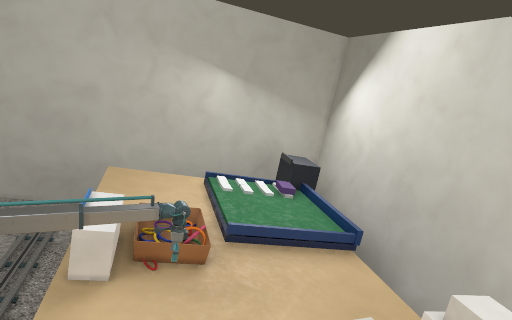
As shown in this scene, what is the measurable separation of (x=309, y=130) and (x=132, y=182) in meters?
2.464

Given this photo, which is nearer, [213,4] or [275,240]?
[275,240]

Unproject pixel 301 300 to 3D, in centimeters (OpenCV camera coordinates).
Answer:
(24.3, 75.2, 187.2)

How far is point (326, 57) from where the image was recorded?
4.456 meters

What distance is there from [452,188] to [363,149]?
125.1cm

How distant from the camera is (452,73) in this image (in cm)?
281.7

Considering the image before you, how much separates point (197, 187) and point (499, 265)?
2.413 metres

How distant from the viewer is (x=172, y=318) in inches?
60.37

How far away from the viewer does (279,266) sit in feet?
7.148

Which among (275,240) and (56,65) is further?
(56,65)

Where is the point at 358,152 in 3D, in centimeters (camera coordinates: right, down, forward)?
(114.6, -8.4, 391.0)

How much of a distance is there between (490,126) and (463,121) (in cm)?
23.2

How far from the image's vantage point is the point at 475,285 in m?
2.382

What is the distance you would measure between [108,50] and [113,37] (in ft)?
0.490

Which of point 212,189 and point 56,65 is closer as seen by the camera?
point 212,189

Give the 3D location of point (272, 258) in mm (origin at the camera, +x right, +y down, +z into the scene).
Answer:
(107, 637, 2261)

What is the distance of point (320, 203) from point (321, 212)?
0.115 metres

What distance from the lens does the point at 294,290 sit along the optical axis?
6.402ft

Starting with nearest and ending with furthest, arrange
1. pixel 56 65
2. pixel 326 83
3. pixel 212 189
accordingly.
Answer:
1. pixel 212 189
2. pixel 56 65
3. pixel 326 83

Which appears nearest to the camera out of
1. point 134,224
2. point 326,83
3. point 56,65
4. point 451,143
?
point 134,224

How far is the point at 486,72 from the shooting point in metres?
2.527

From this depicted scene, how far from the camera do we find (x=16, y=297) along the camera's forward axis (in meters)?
2.463

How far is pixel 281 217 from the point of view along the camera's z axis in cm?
277.3
